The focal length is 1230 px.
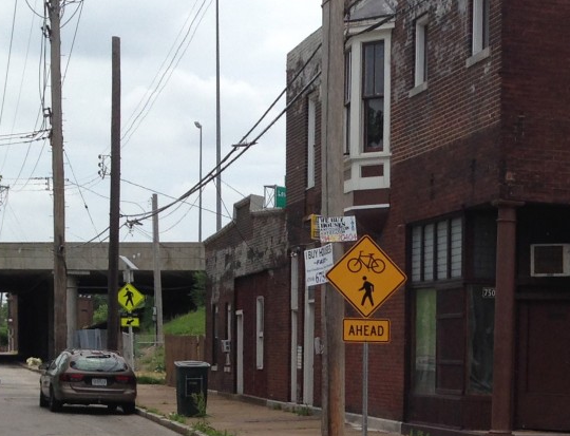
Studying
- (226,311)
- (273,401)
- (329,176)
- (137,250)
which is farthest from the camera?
(137,250)

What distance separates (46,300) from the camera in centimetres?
7525

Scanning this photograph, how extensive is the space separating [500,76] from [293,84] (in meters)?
11.4

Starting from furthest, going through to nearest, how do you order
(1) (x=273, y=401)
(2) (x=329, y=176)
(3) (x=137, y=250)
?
(3) (x=137, y=250) > (1) (x=273, y=401) > (2) (x=329, y=176)

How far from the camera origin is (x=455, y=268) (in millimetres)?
18494

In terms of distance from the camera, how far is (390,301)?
68.7 feet

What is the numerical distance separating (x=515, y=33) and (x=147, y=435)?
34.3 ft

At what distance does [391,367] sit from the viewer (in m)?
20.6

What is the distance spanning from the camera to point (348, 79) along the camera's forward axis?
74.0 ft

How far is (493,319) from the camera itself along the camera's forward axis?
17860 millimetres

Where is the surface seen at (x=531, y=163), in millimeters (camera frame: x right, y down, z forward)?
(3411, -762, 16854)

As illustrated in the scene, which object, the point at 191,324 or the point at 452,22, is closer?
the point at 452,22

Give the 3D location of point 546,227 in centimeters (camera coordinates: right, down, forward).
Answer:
(383, 14, 1782)

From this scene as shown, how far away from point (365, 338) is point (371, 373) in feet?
22.0

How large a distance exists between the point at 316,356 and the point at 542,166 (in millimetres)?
9776

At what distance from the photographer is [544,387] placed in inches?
700

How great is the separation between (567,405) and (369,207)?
5.38 m

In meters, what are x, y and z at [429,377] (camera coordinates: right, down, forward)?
(2.28, 2.52, 19.32)

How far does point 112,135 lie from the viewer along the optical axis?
34.7 meters

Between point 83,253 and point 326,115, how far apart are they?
48.0m

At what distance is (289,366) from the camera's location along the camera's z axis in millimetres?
27513

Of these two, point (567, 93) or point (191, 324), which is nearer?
point (567, 93)
